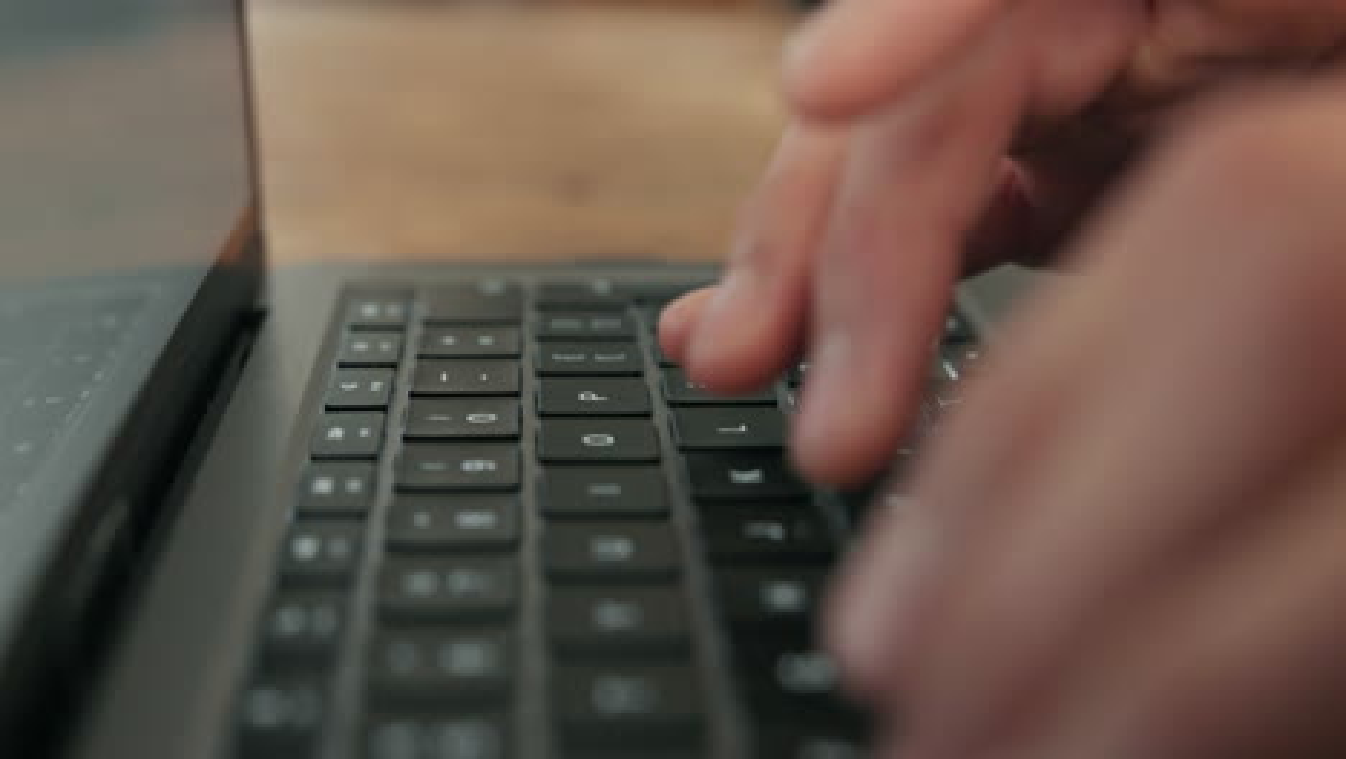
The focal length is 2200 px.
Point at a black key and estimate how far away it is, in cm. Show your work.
Position in the image: (628, 705)
Endpoints: (553, 700), (700, 711)
Size in pixels = √((700 - 553)² + (711 - 700)²) = 147 px
True size ≈ 1.5 cm
Depth = focal length · true size / size in pixels = 2200 · 1.5 / 147 = 22.4 cm
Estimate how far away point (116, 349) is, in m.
0.28
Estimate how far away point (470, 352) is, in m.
0.31
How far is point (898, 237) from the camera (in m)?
0.25
